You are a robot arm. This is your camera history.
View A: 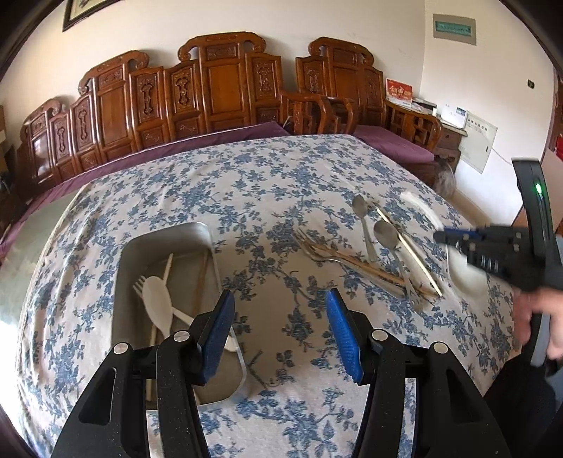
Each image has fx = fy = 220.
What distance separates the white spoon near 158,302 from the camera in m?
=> 0.205 metres
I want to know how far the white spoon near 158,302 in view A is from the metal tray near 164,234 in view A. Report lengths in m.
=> 0.091 metres
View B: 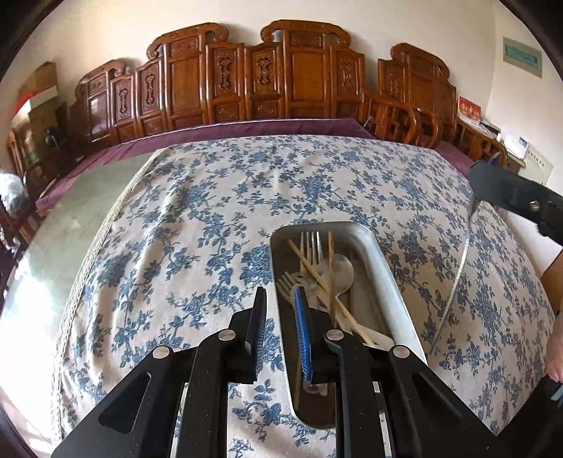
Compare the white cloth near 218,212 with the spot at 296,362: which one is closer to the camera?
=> the spot at 296,362
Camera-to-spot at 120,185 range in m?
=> 0.431 metres
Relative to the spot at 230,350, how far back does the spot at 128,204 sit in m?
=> 0.300 metres
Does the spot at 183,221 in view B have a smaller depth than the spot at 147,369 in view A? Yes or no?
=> no
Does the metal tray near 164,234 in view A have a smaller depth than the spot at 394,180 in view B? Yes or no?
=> yes
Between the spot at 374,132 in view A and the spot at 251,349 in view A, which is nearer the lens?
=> the spot at 251,349 in view A
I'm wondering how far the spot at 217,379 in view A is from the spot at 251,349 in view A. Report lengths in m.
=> 0.049 metres
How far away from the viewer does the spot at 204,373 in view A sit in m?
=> 0.064 metres
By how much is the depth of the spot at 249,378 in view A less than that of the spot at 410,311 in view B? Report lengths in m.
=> 0.050 metres
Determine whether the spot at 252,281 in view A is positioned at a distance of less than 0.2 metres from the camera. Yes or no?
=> no
